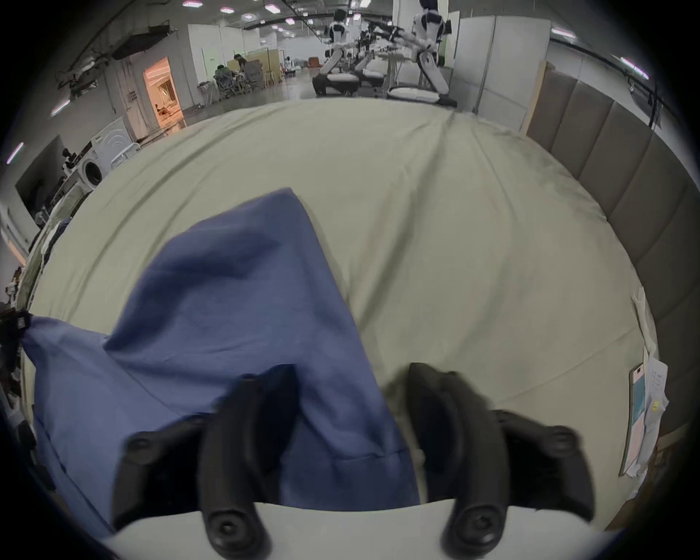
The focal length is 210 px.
range to the surface at (450,226) ... 6 inches.
the surface at (333,202) depth value ... 6 inches.
depth of the surface at (259,222) ... 6 inches.
nearer item, the surface at (519,384) vs the surface at (497,202) ... The surface at (519,384).
the surface at (333,202)–the surface at (519,384) distance ... 8 inches.
lens-to-surface at (475,134) distance ... 13 inches.
the surface at (518,377) depth ... 4 inches.
